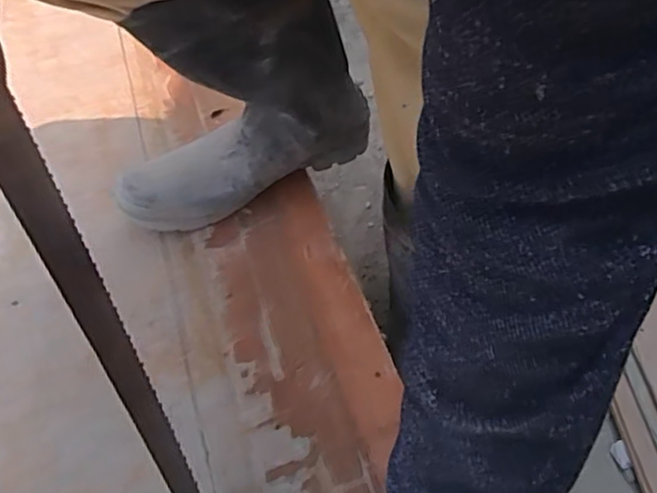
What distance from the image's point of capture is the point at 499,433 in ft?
0.652

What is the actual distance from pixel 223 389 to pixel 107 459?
89mm

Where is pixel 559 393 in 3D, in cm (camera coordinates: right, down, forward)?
(7.7, 4.8, 18.6)

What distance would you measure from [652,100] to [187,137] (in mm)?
648

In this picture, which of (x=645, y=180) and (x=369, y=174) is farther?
(x=369, y=174)

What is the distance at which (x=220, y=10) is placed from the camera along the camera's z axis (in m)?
0.495

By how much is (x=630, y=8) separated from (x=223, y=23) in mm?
429

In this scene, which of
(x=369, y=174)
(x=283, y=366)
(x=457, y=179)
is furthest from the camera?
(x=369, y=174)

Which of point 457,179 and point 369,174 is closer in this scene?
point 457,179

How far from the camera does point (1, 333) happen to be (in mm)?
583

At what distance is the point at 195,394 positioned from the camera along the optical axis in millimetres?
510

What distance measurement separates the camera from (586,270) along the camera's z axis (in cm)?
16.2

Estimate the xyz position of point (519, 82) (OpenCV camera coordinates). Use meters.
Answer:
(0.045, -0.039, 0.132)

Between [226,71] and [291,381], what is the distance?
0.858ft

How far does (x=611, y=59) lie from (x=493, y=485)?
16.0cm

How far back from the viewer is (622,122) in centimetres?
13.5

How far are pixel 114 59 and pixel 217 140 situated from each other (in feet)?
0.967

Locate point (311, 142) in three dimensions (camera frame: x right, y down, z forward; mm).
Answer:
(-10, -105, 605)

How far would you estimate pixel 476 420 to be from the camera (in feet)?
0.662

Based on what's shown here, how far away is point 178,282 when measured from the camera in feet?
1.985

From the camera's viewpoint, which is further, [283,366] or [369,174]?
[369,174]

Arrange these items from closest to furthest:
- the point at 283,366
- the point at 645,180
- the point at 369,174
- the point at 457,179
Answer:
the point at 645,180 < the point at 457,179 < the point at 283,366 < the point at 369,174

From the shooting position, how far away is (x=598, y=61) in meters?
0.125
